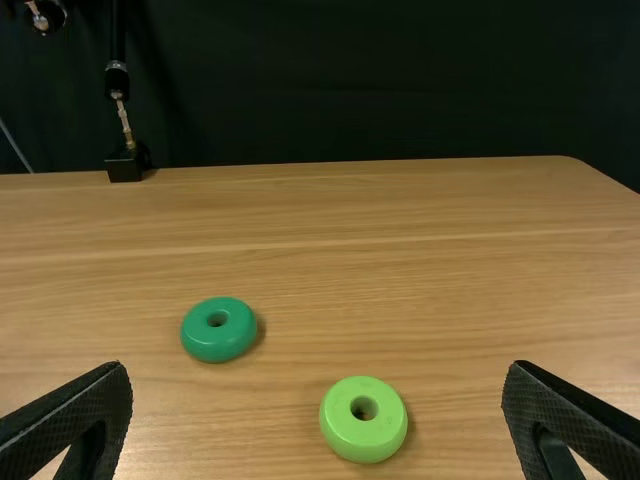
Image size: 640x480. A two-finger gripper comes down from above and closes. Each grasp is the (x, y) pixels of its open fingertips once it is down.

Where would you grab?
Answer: [[168, 348], [269, 323]]

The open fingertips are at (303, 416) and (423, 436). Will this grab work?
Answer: Yes

